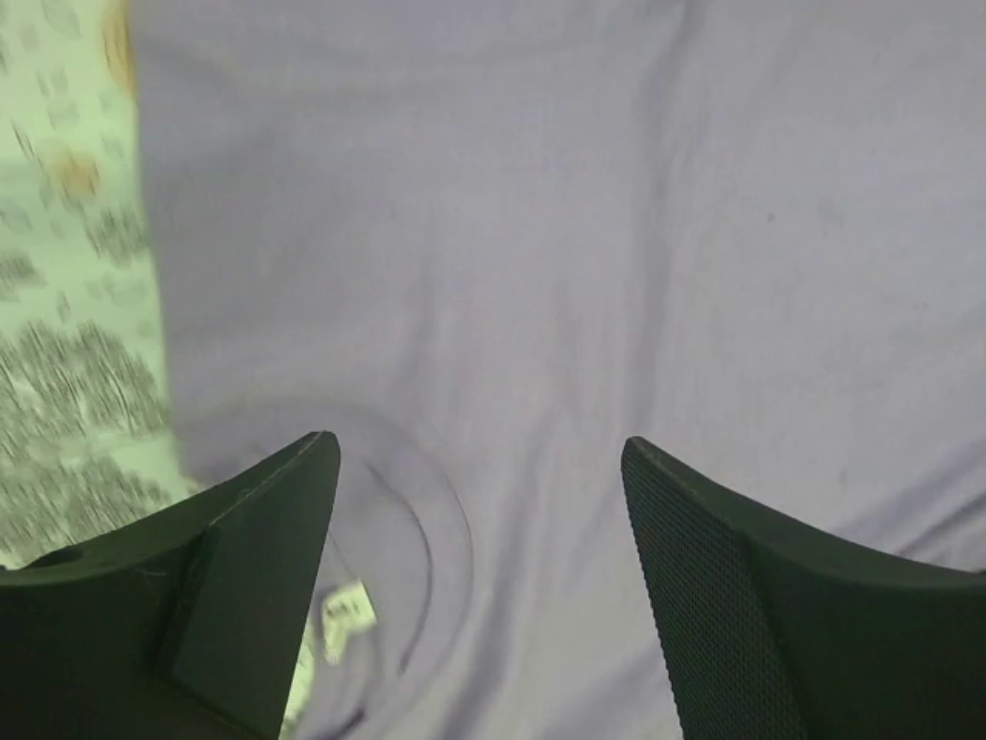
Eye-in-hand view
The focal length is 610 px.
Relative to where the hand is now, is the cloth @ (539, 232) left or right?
Right
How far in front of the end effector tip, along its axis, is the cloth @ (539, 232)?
12.1 cm
